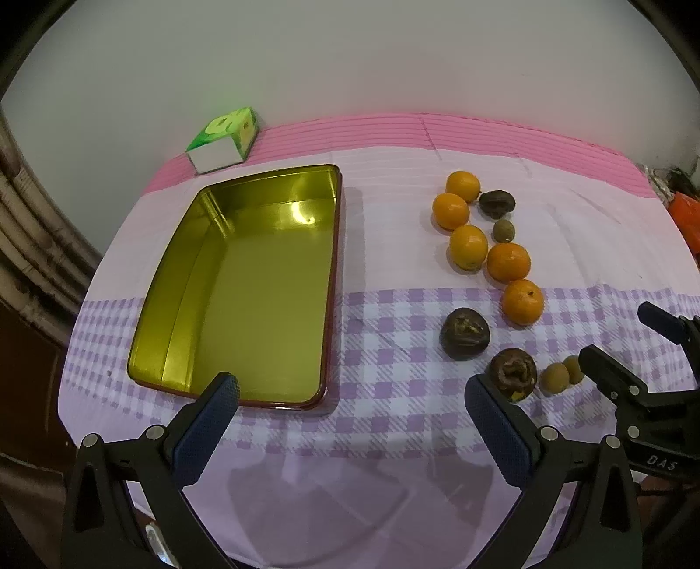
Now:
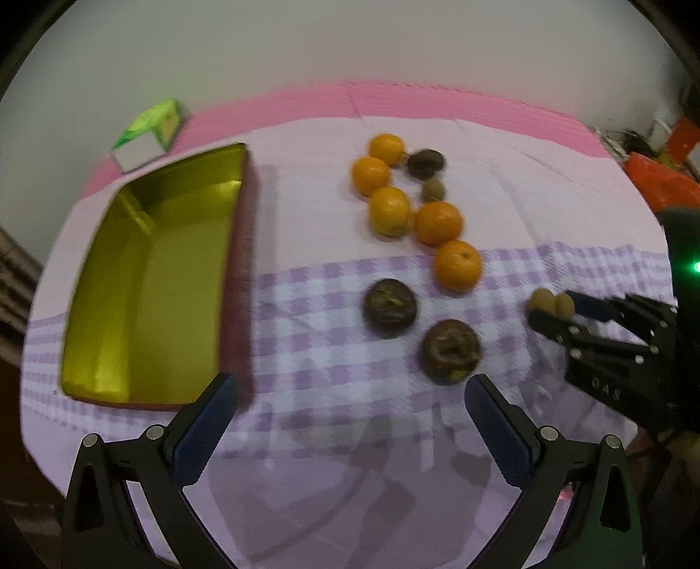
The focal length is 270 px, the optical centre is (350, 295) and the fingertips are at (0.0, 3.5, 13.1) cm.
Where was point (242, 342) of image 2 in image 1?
[334, 352]
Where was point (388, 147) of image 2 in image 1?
[465, 184]
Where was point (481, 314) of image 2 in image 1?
[538, 346]
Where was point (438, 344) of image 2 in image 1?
[504, 368]
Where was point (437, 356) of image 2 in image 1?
[502, 379]
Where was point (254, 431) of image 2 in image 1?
[332, 432]
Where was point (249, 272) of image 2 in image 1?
[340, 288]
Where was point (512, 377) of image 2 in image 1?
[558, 403]
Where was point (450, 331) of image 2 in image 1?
[515, 358]
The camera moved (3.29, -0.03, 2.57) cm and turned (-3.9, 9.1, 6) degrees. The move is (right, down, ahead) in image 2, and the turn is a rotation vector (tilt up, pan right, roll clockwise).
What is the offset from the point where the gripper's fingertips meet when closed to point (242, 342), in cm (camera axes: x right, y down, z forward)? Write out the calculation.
In image 1: (334, 352)
Lens distortion: too large to triangulate
Depth by eye ≈ 16.4 cm
Right of the camera ≈ -7.1 cm
Down from the camera ≈ 3.1 cm
Offset = (right, down, depth) - fingertips = (-7.1, 3.1, 16.4) - (0.0, 3.5, 13.1) = (-7.1, -0.4, 3.3) cm
If I closed now, would that point be between the fingertips? no
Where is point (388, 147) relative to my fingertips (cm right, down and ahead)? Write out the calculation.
In image 1: (465, 184)
Lens distortion: too large to triangulate
Depth by eye ≈ 24.4 cm
Right of the camera ≈ 3.9 cm
Down from the camera ≈ -15.1 cm
Offset = (right, down, depth) - fingertips = (3.9, -15.1, 24.4) - (0.0, 3.5, 13.1) = (3.9, -18.6, 11.3) cm
If I closed now, would that point be between the fingertips? no
